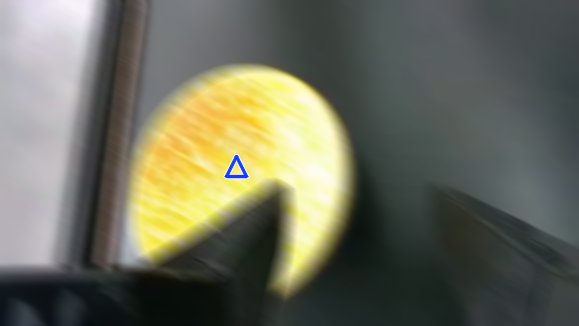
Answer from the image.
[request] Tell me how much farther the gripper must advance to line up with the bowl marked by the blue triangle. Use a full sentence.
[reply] Counting only the direction the gripper points, the bowl marked by the blue triangle is ahead of the jaw tips by 0.105 meters.
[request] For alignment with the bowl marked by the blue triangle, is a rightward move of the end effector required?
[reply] No.
